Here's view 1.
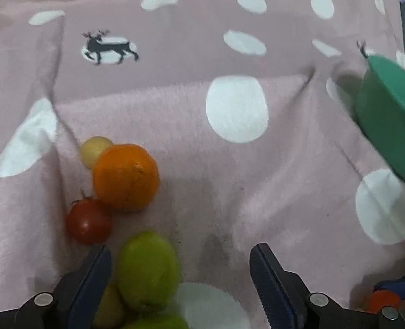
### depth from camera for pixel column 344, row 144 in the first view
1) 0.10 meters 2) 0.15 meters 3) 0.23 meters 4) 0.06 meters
3

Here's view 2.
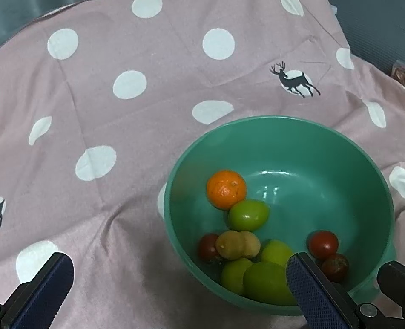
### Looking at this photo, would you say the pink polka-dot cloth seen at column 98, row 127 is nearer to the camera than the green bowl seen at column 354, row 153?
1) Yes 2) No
2

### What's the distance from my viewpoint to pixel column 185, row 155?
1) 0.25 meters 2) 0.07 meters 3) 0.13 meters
1

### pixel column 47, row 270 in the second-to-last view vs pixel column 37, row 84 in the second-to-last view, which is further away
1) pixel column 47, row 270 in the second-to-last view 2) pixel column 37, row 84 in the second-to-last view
2

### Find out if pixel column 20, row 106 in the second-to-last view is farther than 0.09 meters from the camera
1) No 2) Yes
2

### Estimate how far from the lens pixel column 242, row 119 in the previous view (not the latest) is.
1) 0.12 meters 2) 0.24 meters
2

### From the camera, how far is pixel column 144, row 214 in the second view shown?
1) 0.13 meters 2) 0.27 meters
2

